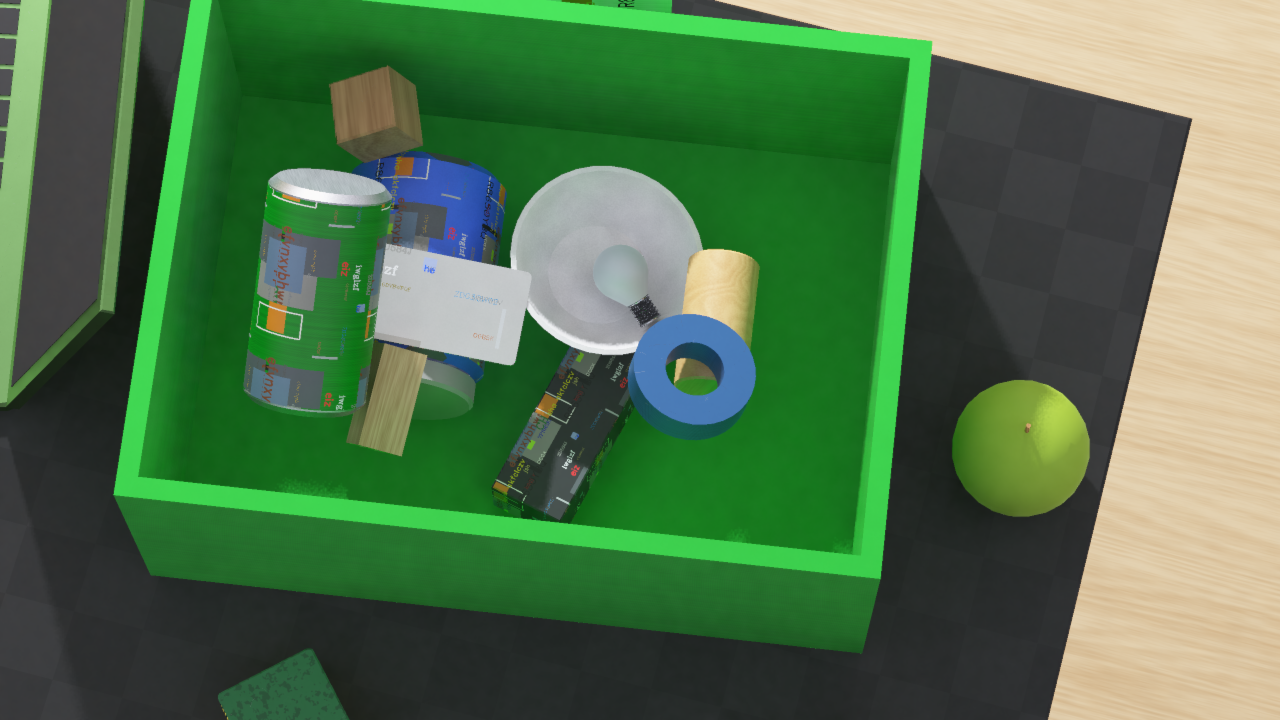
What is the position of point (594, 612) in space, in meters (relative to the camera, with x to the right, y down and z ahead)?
(-0.025, 0.139, 2.217)

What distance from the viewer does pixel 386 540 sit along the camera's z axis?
2115 mm

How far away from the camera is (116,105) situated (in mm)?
2129

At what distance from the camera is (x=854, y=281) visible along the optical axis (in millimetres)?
2300

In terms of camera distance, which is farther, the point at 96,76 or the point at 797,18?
the point at 797,18

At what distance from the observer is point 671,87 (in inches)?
88.31

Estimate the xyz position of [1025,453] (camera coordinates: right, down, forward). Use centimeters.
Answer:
(21.1, 5.1, 220.1)

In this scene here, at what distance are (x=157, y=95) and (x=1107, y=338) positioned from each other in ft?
1.86

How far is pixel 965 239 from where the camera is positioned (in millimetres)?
2311

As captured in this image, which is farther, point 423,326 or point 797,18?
point 797,18

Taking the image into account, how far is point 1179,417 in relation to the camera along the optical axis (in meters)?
3.24

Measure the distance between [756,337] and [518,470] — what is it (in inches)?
6.53

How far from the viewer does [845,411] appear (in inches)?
89.64

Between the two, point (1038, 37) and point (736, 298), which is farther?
point (1038, 37)

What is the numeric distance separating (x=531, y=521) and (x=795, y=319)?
27.5cm

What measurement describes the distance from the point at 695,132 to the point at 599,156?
5.9cm

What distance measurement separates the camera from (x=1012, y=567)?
2.25m

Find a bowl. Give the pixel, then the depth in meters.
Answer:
[578,237], 2.253 meters

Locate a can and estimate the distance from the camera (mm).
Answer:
(317, 292), 2115 mm
